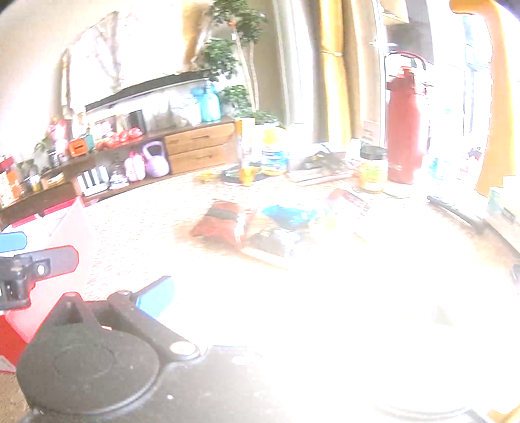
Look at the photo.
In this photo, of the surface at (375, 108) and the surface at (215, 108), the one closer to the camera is the surface at (375, 108).
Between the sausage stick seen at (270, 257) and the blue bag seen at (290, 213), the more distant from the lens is the blue bag.
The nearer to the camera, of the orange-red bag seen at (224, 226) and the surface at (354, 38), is the orange-red bag seen at (224, 226).
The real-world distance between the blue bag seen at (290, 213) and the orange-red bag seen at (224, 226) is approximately 9.7 cm.
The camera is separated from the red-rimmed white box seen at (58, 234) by 24.5 cm.
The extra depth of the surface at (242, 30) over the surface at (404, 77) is 93.0 cm.
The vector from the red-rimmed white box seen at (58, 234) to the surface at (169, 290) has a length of 25.3 cm.
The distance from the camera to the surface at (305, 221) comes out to 35.1 cm.
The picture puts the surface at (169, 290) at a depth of 11.7 cm.
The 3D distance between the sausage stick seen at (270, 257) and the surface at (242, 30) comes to 168.7 cm.
